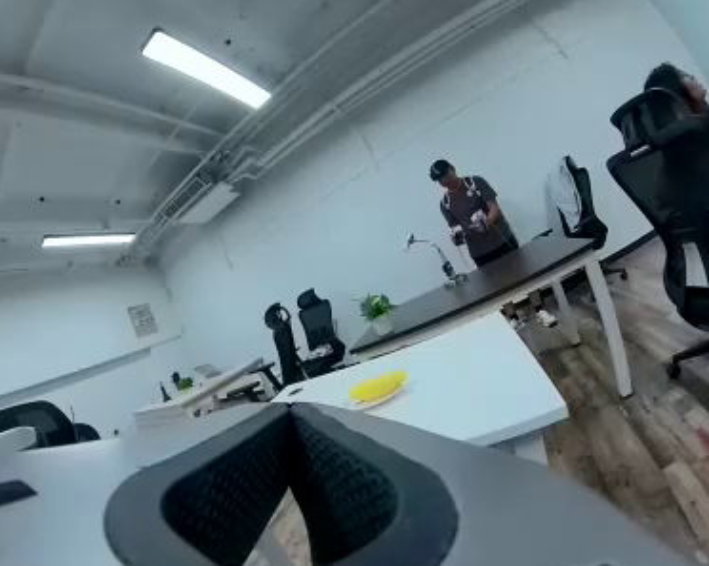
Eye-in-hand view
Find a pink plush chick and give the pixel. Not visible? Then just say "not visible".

not visible

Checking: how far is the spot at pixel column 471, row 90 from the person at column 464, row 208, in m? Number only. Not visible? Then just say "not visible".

1.47

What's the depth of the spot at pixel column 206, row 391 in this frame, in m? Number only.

2.05

